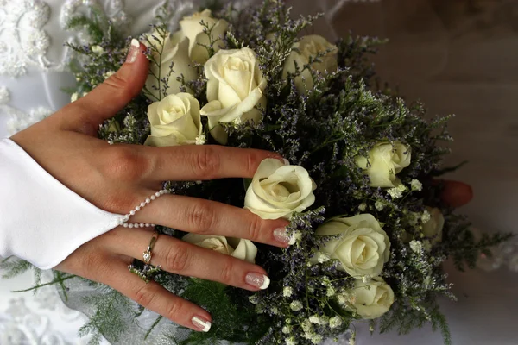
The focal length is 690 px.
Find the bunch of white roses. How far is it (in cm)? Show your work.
Location: (271, 172)
Edge pixels: (162, 33), (393, 302)
Size in the image = sqrt((393 - 162)**2 + (302 - 33)**2) = 355 px
Physical size ~ 19.6 cm
Distance = focal length * physical size / size in the image = 690 * 19.6 / 355 = 38.1 cm
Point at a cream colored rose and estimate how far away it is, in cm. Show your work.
Location: (233, 90)
Edge pixels: (224, 143), (240, 49)
Size in the image = sqrt((240 - 224)**2 + (143 - 49)**2) = 95 px
Physical size ~ 5.2 cm
Distance = focal length * physical size / size in the image = 690 * 5.2 / 95 = 37.8 cm
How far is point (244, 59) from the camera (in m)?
0.377
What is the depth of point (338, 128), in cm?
37.7
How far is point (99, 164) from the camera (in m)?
0.374
